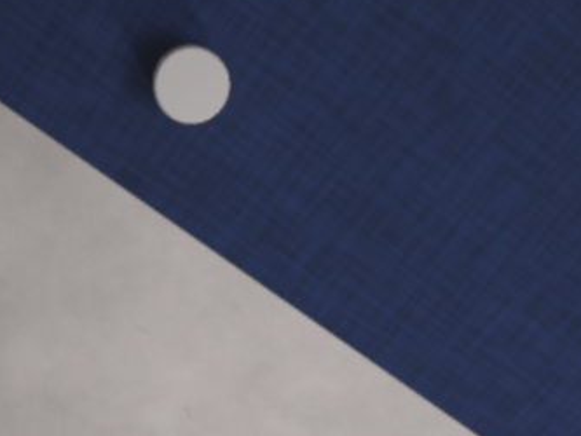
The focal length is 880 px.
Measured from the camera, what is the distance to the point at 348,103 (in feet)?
1.090

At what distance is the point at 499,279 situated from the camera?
35.7cm

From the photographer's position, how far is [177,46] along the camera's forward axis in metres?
0.318

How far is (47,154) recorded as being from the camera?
318 millimetres

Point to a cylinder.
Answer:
(191,84)

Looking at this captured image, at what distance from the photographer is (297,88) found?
32.8 centimetres
